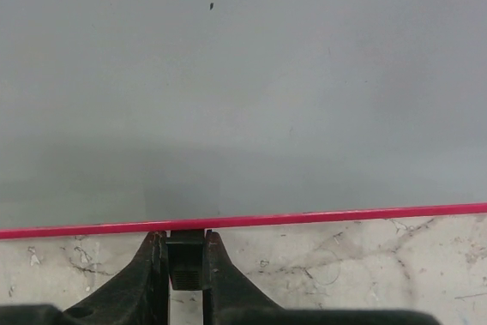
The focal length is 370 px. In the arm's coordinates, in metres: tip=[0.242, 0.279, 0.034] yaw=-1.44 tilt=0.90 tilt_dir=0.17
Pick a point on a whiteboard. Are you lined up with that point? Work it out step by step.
Whiteboard: at (89, 105)
Spot straight below the gripper: (193, 236)
Gap right in the image ~ -0.046 m
Gap up in the image ~ 0.061 m
Image right, in the arm's axes = (cos(yaw), sin(yaw)) = (cos(-1.44), sin(-1.44)) = (0.130, -0.991)
Image up, in the arm's axes = (-sin(yaw), cos(yaw)) = (0.991, 0.130)
Move = gap right * image right + gap up * image up = -0.046 * (0.130, -0.991) + 0.061 * (0.991, 0.130) = (0.054, 0.054) m
Goal = tip + move = (0.242, 0.279) + (0.054, 0.054) = (0.296, 0.333) m
Length of the move = sqrt(0.054**2 + 0.054**2) = 0.076 m
Lined up (within 0.02 m)? 0.076 >= 0.02, so no
